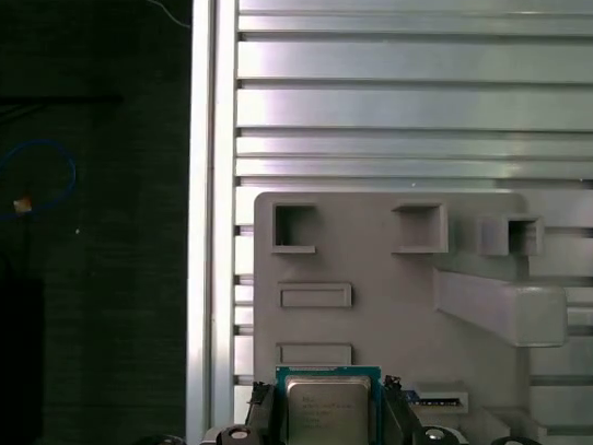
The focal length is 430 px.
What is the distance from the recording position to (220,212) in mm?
351

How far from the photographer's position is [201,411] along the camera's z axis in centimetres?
34.1

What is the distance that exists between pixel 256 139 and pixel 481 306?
0.693ft

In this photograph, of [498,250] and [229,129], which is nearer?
[498,250]

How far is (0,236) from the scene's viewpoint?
120.6 centimetres

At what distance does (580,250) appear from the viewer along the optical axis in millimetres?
345

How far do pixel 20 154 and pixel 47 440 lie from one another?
79.4cm

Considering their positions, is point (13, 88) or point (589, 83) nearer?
point (589, 83)

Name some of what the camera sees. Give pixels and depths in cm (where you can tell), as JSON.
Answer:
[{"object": "cpu", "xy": [328, 423], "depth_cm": 14.3}, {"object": "loose blue cable", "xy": [72, 167]}]

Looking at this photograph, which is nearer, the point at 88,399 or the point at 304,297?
the point at 304,297

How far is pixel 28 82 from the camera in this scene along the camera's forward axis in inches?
48.87

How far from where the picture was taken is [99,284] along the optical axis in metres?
1.197

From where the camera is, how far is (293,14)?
0.359 meters

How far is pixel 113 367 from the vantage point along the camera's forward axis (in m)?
1.180

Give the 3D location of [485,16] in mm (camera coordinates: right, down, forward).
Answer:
(157, -171, 357)

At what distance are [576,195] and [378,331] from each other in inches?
7.77

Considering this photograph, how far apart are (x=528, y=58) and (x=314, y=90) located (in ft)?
0.590

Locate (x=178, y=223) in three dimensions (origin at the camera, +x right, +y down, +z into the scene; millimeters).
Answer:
(-327, 3, 1210)
